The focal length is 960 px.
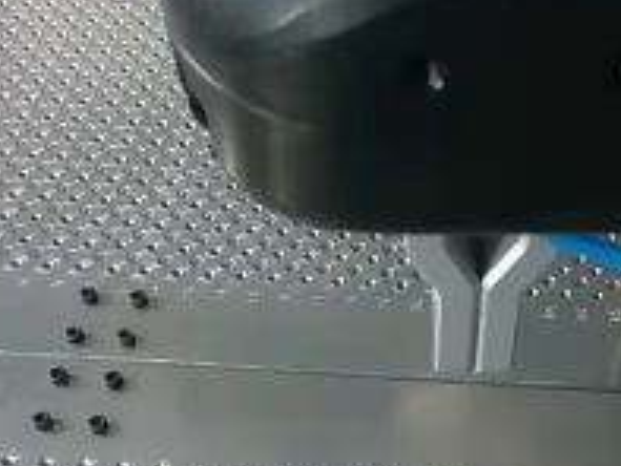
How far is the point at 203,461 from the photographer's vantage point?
1.656 ft

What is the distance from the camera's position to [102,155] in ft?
2.246

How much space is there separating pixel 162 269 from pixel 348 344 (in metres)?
0.131

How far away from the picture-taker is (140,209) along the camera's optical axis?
645 mm

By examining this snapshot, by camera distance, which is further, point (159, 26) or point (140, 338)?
point (159, 26)

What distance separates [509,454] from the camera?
0.495 metres

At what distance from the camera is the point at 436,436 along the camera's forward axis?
1.663ft

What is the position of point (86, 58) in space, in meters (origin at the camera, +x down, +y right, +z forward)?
(-0.132, -0.169, 0.765)

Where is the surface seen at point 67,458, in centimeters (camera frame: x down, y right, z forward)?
(11.9, -12.8, 51.2)

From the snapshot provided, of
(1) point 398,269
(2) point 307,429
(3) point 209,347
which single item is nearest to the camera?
(2) point 307,429

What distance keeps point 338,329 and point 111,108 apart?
0.873ft

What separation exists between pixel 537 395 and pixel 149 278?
0.807 feet

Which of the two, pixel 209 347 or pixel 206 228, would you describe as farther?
pixel 206 228

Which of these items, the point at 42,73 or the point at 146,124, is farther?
the point at 42,73

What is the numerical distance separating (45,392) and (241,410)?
0.361ft

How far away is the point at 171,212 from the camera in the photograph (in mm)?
640

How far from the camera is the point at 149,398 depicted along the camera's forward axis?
0.536 m

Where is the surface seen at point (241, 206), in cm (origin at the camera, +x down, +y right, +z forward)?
(-1.7, -4.5, 64.2)

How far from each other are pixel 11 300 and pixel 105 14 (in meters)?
0.302

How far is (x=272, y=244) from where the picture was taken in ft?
2.018

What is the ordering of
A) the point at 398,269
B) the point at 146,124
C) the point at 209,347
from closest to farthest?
the point at 209,347 < the point at 398,269 < the point at 146,124

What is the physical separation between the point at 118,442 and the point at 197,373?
0.059 meters

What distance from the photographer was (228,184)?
2.162 feet
